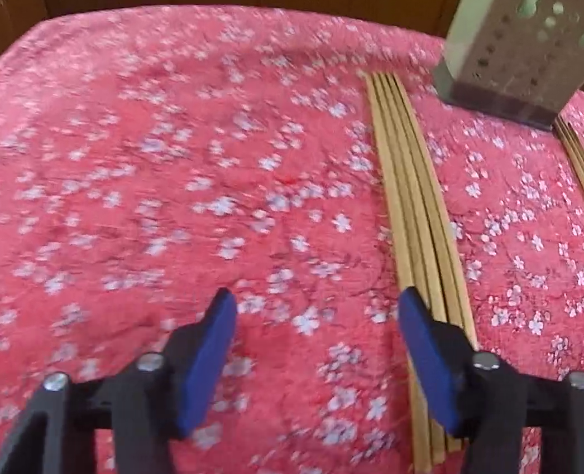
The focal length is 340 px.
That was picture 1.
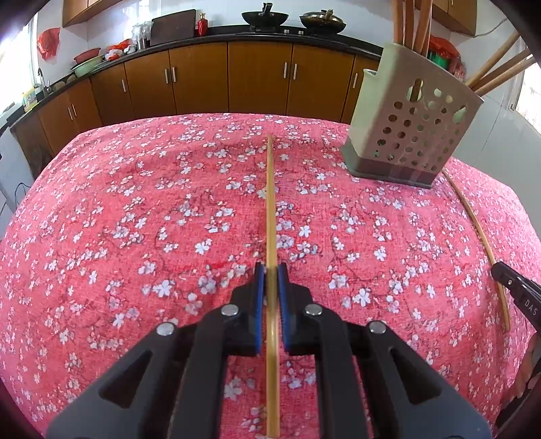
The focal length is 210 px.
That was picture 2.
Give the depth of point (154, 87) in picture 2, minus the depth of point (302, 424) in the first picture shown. 36 inches
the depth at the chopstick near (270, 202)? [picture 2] 6 inches
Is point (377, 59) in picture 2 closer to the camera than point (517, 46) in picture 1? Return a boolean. false
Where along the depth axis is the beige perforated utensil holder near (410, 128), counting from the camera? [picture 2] 6 inches
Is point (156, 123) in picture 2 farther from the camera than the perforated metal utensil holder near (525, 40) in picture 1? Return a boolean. true
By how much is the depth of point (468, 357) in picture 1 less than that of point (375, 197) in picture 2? 4 inches
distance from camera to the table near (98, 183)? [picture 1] 7 inches
